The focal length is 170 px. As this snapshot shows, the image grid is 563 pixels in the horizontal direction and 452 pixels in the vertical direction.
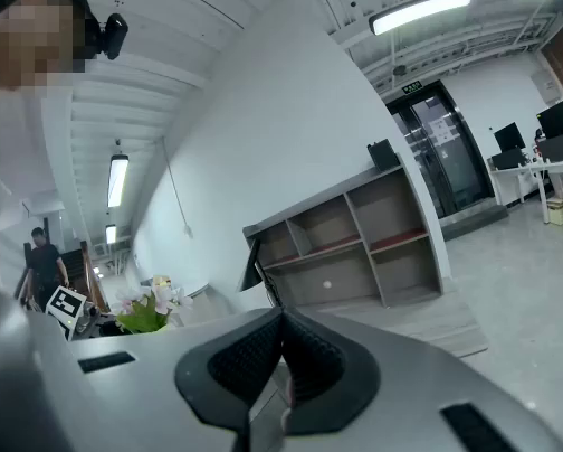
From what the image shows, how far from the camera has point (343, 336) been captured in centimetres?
7.1

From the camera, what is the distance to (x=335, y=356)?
0.060 m

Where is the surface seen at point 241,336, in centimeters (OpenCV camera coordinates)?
(-1.9, 5.3, 7.2)

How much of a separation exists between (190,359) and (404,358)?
0.084m

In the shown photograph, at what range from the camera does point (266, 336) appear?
0.086 meters

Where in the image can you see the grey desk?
(422, 317)

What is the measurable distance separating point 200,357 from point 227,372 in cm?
1.6

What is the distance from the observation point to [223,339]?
0.222ft

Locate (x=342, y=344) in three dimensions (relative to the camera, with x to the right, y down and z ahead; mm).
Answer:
(27, 53, 64)

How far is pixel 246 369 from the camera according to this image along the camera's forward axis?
0.070m

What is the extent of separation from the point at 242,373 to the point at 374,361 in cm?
6.2

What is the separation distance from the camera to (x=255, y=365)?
7.6 cm

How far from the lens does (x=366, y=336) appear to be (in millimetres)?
69

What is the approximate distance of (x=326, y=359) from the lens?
0.215 feet
